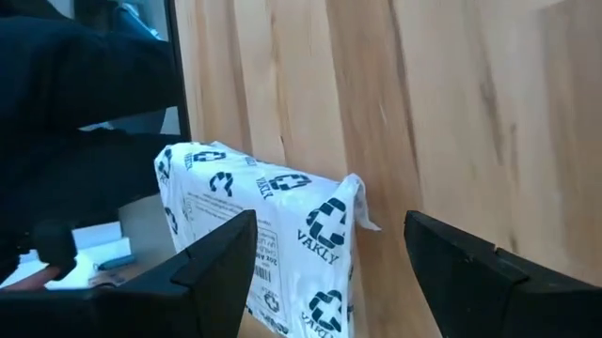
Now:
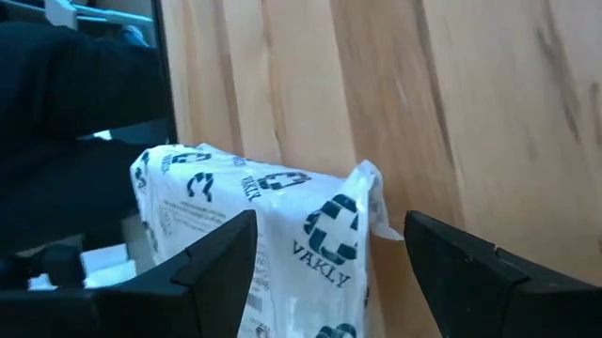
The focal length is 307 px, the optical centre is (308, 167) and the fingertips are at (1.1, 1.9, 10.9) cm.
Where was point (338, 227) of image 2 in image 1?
[331, 221]
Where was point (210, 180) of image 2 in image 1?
[230, 179]
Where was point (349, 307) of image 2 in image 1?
[337, 278]
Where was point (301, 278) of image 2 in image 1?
[302, 257]
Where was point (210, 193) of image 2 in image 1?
[230, 190]
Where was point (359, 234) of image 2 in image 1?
[346, 226]
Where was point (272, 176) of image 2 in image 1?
[280, 178]
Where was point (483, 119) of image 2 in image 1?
[441, 143]
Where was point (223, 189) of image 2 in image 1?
[242, 187]
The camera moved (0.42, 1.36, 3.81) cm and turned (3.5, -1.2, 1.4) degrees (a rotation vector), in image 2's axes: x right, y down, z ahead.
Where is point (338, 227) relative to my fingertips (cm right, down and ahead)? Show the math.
Same point in image 1: (331, 221)
Lens distortion: small
Without the rotation = (331, 221) rotated by (-3.5, 1.2, -1.4) degrees = (339, 240)
Disparity in y = 240 - 227 = 13 px
Pixels from centre = 240 - 167 = 73 px
Depth = (focal length * move down - pixels from centre * move ahead) / disparity = (307 * 1.36 - 73 * 3.81) / 13 = (417.52 - 278.13) / 13 = 139.39 / 13 = 10.7 cm
Right of the camera = (x - centre x) * depth / focal length = (338 - 308) * 10.7 / 307 = 1.0 cm
Down from the camera = (y - centre y) * depth / focal length = (227 - 167) * 10.7 / 307 = 2.1 cm
Offset = (right, down, depth) - fingertips = (1.0, 2.1, 10.7) - (1.1, 1.9, 10.9) = (-0.1, 0.2, -0.2) cm
Between the fingers? yes
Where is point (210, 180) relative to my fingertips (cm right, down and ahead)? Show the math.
Same point in image 1: (230, 179)
Lens distortion: small
Without the rotation = (230, 179) rotated by (-3.5, 1.2, -1.4) degrees = (237, 200)
Disparity in x = 237 - 210 = 27 px
Pixels from centre = 237 - 308 = -71 px
Depth = (focal length * move right - pixels from centre * move ahead) / disparity = (307 * 0.42 - (-71) * 3.81) / 27 = (128.94 - (-270.51)) / 27 = 399.45 / 27 = 14.8 cm
Right of the camera = (x - centre x) * depth / focal length = (210 - 308) * 14.8 / 307 = -4.7 cm
Down from the camera = (y - centre y) * depth / focal length = (180 - 167) * 14.8 / 307 = 0.6 cm
Offset = (right, down, depth) - fingertips = (-4.7, 0.6, 14.8) - (1.1, 1.9, 10.9) = (-5.8, -1.3, 3.9) cm
Between the fingers? no
